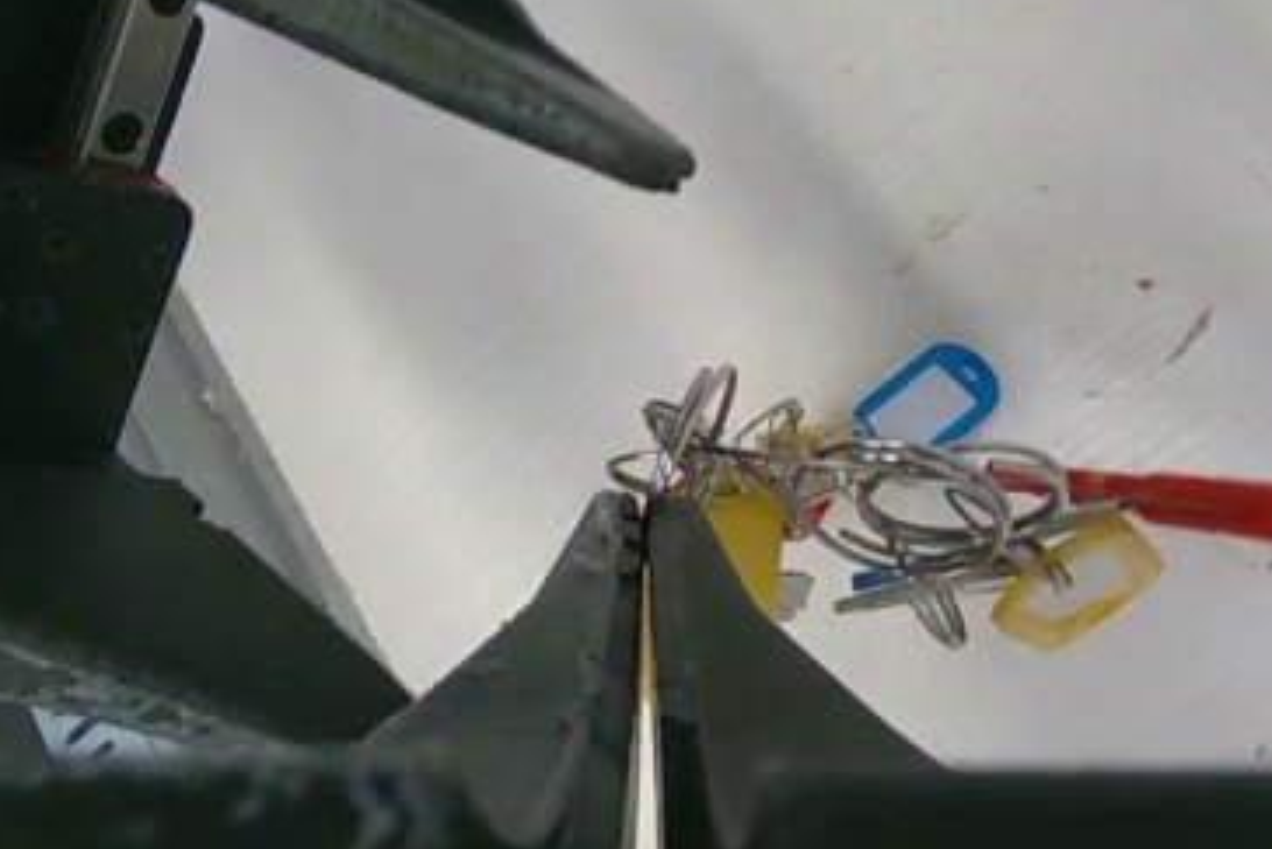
Given the location of the yellow tag @ 1102,564, what camera-frame translation (left/right, up/down, forward/back) would bring the blue tag @ 917,403 to it? Round it.
right: 4cm; down: 4cm; back: 2cm
Is the blue tag @ 917,403 too wide for the robot's fingers, which open to 2cm?
yes
